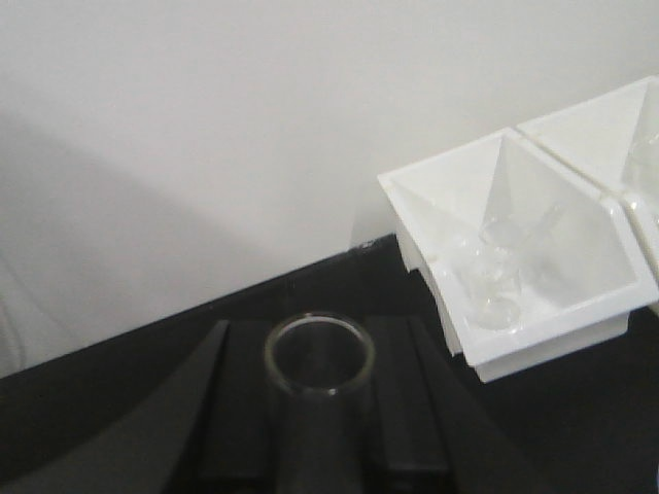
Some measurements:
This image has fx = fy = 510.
> Could you estimate how far the spot at pixel (638, 150) is from the camera? (Unit: cm)
Roughly 56.1 cm
> Please report the distance between the lens and the spot at pixel (389, 178). (Unit: cm)
Roughly 56.3 cm
> What's the straight distance from the spot at pixel (389, 178) over to the spot at pixel (270, 304)? (Unit: cm)
Roughly 21.7 cm
> I need to know which is nearer the camera, the spot at pixel (270, 304) or the spot at pixel (228, 30).
The spot at pixel (228, 30)
> What's the camera's distance to the spot at pixel (125, 412)? (Unit: cm)
Roughly 55.7 cm
> What's the depth to the spot at pixel (524, 208)? (Unit: cm)
Roughly 52.9 cm
> More than 33 cm between the camera and the spot at pixel (421, 278)?
Yes
